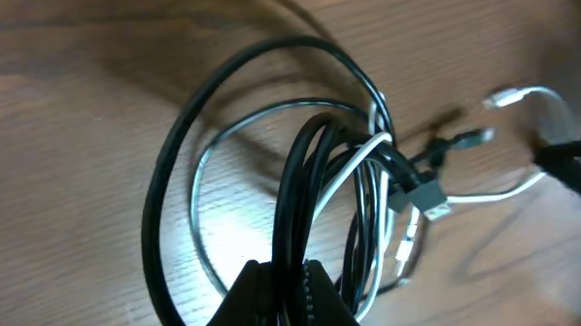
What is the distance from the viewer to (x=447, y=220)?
24.4cm

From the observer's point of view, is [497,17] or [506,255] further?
[506,255]

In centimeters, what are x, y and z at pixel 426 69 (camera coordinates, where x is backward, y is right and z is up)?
(-21.0, 8.9, 6.2)

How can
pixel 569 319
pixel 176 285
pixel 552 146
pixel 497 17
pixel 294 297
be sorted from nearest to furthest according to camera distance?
pixel 294 297, pixel 176 285, pixel 497 17, pixel 552 146, pixel 569 319

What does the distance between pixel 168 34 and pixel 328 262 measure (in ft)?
0.56

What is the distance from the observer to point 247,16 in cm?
16.9

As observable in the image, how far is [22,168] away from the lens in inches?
5.93

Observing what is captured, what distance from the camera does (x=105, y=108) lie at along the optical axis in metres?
0.16

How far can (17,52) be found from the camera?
0.463ft

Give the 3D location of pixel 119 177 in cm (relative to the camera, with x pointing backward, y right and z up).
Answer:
(-16.5, -9.1, -0.8)

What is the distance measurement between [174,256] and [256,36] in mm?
134

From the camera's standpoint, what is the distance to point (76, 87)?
15.1cm

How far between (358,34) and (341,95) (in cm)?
3.7

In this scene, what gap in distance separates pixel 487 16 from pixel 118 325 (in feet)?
1.01

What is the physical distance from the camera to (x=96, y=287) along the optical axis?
17.3 centimetres

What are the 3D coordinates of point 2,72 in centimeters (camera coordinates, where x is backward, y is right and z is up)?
(-14.1, -13.1, 4.1)

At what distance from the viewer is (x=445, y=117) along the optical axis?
0.732ft

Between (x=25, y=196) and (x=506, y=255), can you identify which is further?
(x=506, y=255)

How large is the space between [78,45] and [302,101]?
117mm

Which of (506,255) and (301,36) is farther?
(506,255)

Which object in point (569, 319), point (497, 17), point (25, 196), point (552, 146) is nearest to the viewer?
point (25, 196)

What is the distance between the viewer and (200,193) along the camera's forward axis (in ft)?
0.59
